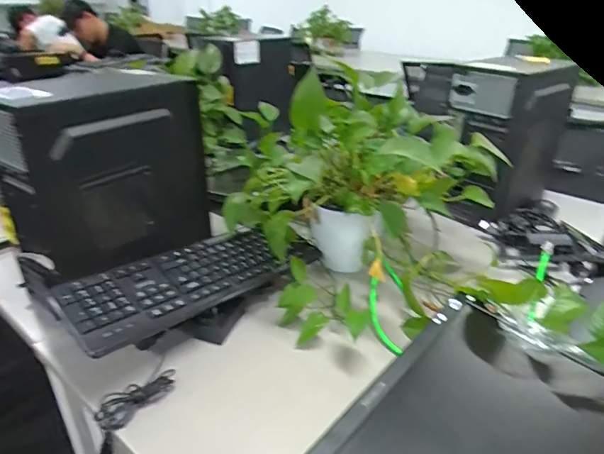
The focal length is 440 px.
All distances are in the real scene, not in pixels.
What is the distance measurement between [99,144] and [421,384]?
550mm

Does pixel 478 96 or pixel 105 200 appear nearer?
pixel 105 200

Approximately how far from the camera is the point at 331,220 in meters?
0.818

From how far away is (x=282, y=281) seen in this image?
782 mm

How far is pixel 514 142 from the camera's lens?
3.142ft

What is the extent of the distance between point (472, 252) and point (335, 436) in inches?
23.16

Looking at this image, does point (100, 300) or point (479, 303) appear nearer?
point (100, 300)

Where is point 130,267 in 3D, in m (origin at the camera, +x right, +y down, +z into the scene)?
(-0.260, 0.062, 0.671)

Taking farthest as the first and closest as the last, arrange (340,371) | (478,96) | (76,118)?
(478,96), (340,371), (76,118)

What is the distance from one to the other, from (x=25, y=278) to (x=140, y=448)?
0.374m

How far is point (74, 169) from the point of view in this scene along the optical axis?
2.012ft

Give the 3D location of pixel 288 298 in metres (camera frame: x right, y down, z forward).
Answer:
(-0.023, 0.120, 0.746)

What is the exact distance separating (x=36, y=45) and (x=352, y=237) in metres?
2.353

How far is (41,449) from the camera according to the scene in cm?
128.3

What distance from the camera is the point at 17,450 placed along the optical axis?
1.274 meters

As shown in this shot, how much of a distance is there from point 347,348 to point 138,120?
0.469 meters

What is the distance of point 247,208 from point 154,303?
0.270 m

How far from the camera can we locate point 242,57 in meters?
1.430

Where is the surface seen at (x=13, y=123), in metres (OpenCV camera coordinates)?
(-0.355, -0.127, 0.543)

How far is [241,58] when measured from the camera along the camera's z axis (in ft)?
4.703

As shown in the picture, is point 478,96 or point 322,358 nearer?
point 322,358

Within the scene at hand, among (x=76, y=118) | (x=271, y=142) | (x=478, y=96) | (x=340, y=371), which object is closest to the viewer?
(x=76, y=118)

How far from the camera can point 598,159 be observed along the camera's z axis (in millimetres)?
1293
